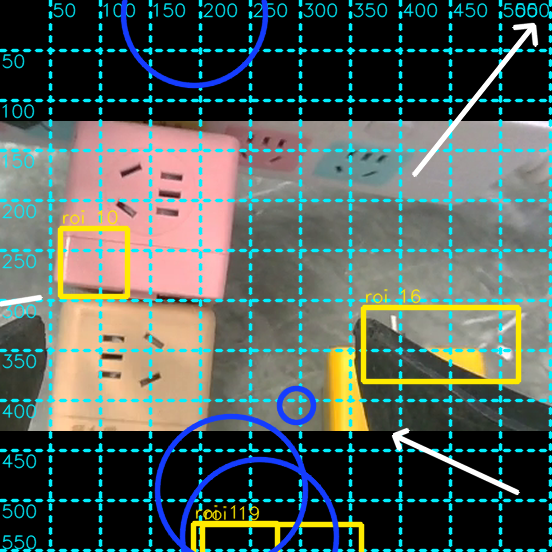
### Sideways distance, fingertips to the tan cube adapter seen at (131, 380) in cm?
Approximately 2.4 cm to the left.

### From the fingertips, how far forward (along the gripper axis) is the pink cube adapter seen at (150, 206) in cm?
Roughly 4.9 cm.

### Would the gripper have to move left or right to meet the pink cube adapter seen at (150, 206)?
The answer is left.

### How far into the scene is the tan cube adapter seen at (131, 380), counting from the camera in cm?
The depth is 18.4 cm.

